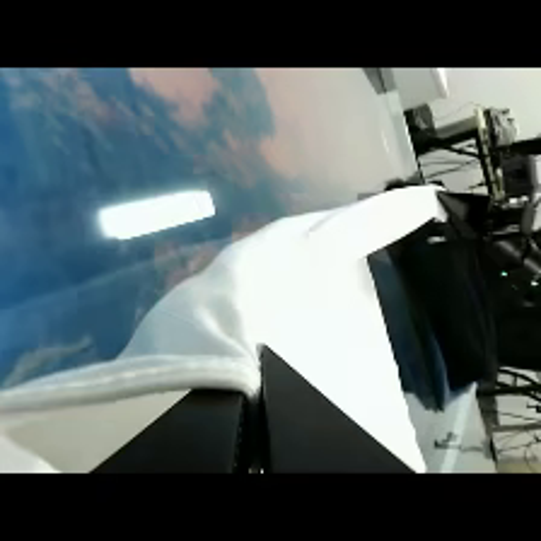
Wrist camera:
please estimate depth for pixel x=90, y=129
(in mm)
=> 359 millimeters, roughly.
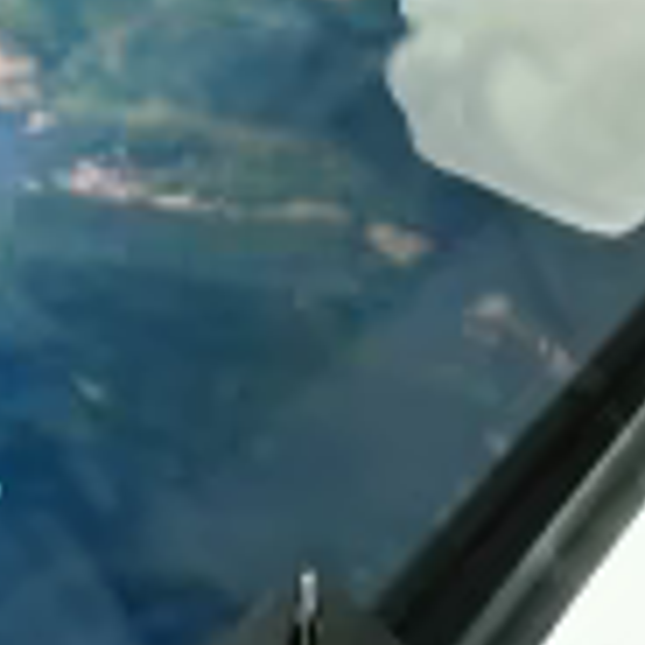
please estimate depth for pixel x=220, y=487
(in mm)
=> 643 millimeters, roughly.
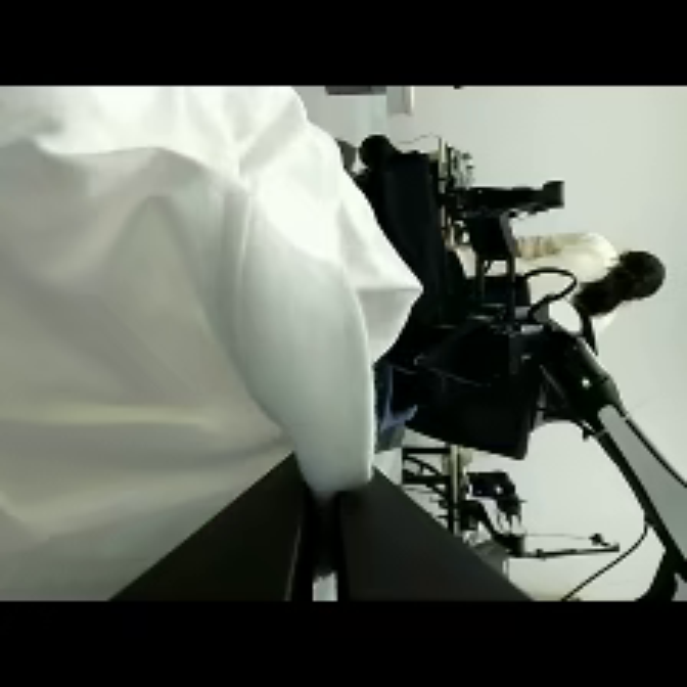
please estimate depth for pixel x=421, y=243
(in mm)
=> 929 millimeters, roughly.
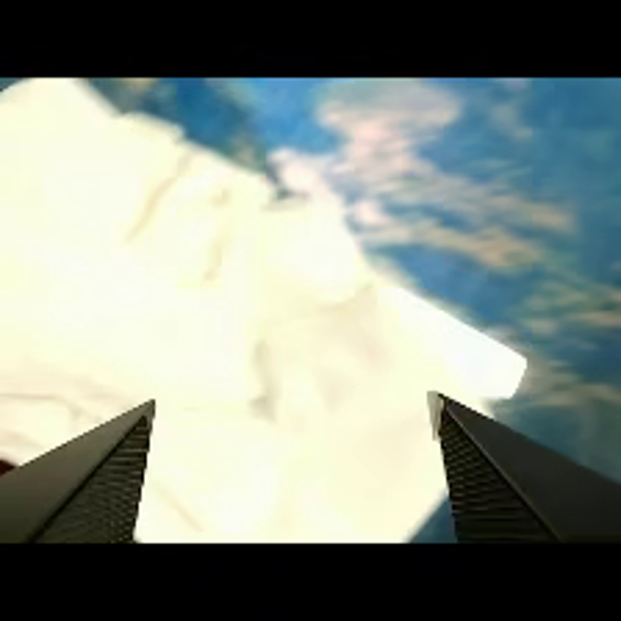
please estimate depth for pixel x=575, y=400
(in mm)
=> 462 millimeters, roughly.
